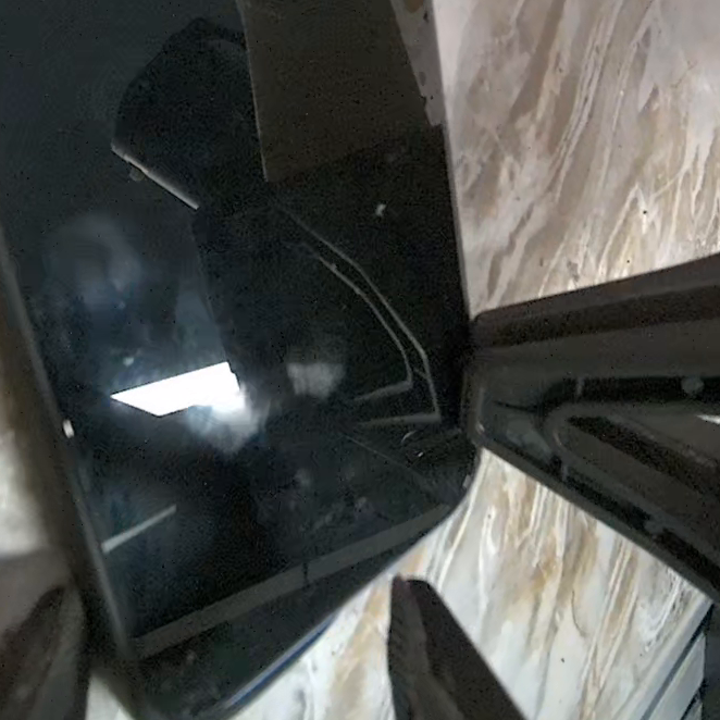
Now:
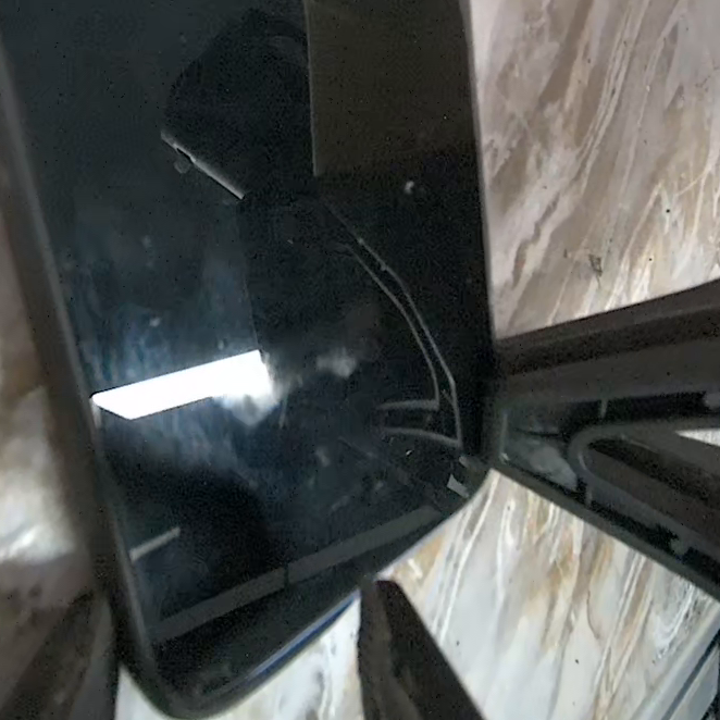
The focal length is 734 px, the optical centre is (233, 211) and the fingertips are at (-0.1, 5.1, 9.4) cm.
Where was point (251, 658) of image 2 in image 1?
[236, 679]
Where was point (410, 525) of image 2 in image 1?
[393, 540]
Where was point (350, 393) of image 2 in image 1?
[329, 412]
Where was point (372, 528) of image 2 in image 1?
[354, 543]
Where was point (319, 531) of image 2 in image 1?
[301, 550]
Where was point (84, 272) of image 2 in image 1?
[55, 316]
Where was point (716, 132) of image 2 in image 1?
[692, 130]
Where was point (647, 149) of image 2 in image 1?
[622, 153]
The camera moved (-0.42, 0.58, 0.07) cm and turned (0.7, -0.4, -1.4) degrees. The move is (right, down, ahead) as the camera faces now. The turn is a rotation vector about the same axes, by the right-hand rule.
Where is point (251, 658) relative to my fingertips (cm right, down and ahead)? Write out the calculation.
Match in image 1: (236, 679)
Lens distortion: small, but non-square pixels can throw off triangulation
Depth by eye ≈ 10.7 cm
Right of the camera ≈ 0.3 cm
Down from the camera ≈ 6.1 cm
Offset = (right, down, depth) - fingertips = (0.3, 6.1, 10.7) - (-0.1, 5.1, 9.4) = (0.4, 1.0, 1.3) cm
Would closing now pinch that exact spot? maybe
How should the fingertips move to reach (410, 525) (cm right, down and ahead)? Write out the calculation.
Match in image 1: (393, 540)
Lens distortion: small, but non-square pixels can throw off triangulation
Depth by eye ≈ 12.5 cm
Right of the camera ≈ 3.0 cm
Down from the camera ≈ 5.0 cm
Offset = (right, down, depth) - fingertips = (3.0, 5.0, 12.5) - (-0.1, 5.1, 9.4) = (3.1, -0.1, 3.1) cm
Would closing now pinch that exact spot? no
